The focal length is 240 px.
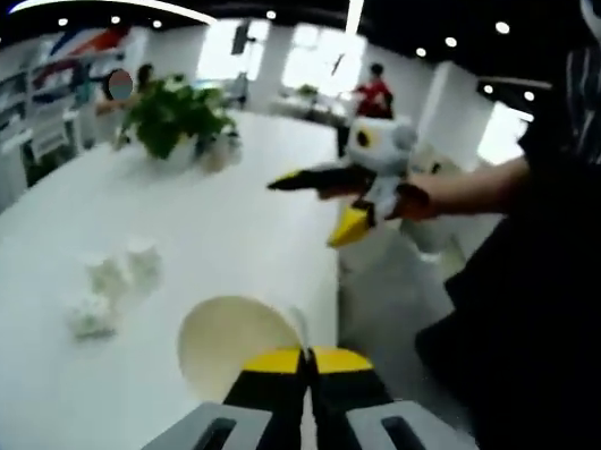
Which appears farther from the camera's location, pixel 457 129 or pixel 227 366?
pixel 457 129

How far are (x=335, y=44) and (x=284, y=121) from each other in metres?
3.91

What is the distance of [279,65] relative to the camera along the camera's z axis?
170.00 inches

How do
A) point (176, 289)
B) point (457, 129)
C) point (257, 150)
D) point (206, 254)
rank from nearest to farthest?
1. point (176, 289)
2. point (206, 254)
3. point (257, 150)
4. point (457, 129)

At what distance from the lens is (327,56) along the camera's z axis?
416.0 cm

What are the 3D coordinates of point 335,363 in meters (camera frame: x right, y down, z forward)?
(0.014, 0.057, 0.087)

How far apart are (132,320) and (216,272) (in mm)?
184

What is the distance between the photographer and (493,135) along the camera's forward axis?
362.6 centimetres

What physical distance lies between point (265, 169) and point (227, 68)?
4.87 metres

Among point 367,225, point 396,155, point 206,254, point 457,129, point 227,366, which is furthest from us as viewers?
point 457,129

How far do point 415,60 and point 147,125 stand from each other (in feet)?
17.98

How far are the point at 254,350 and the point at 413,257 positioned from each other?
13.77 inches

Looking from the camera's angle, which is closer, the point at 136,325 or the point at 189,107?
the point at 136,325

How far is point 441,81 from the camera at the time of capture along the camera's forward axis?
3740mm

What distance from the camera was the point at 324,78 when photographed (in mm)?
4403

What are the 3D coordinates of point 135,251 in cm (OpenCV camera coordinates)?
(-26.0, 3.6, 31.4)

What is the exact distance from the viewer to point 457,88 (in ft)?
11.99

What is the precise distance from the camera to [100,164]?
27.34 inches

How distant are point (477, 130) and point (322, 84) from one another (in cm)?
348.2

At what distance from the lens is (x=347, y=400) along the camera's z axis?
60mm

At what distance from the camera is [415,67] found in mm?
3957

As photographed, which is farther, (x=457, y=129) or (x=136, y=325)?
(x=457, y=129)

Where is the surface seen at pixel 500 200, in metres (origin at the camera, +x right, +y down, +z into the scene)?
(0.317, -0.047, 0.286)
